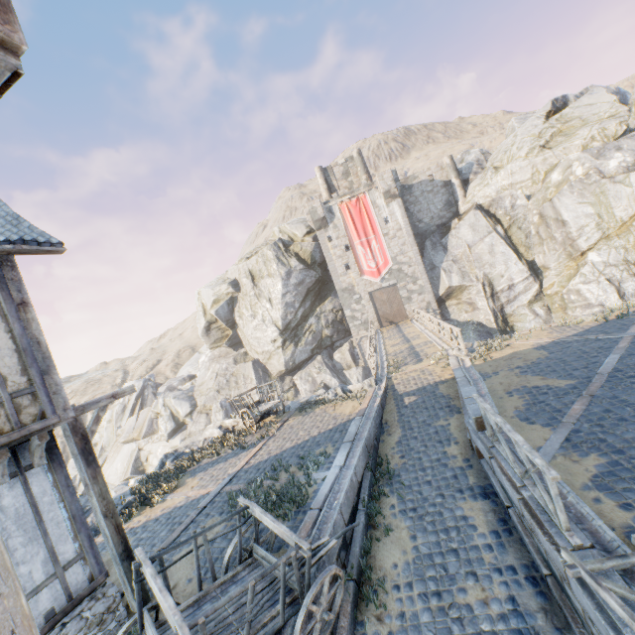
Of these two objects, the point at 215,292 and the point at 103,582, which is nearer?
the point at 103,582

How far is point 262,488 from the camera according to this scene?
9109 millimetres

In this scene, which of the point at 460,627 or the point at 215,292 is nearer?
the point at 460,627

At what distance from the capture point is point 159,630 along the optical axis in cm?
435

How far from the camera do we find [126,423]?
3844 cm

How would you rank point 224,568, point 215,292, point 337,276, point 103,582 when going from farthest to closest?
point 215,292
point 337,276
point 103,582
point 224,568

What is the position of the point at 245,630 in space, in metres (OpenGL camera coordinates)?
(-0.90, -3.90, -3.95)

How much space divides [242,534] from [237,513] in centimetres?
50

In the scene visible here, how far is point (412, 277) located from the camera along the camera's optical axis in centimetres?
3206

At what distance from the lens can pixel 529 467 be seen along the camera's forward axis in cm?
508

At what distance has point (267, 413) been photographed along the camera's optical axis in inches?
637

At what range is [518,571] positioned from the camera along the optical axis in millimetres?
6020

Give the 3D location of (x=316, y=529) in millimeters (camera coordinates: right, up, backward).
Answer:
(-31, -4363, -6539)

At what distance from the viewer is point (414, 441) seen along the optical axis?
10.5 meters

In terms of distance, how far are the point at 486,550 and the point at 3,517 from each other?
28.5 feet

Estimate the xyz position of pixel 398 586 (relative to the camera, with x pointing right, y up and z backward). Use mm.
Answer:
(1662, -5538, -6527)

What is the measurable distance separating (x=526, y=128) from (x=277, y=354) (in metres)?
33.4

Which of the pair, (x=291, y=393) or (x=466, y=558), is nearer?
(x=466, y=558)

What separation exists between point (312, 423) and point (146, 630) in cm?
892

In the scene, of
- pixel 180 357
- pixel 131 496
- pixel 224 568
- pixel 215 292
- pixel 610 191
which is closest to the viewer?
pixel 224 568

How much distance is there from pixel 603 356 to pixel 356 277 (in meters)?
24.3

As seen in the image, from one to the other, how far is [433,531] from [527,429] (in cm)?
326

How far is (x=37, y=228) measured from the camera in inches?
234
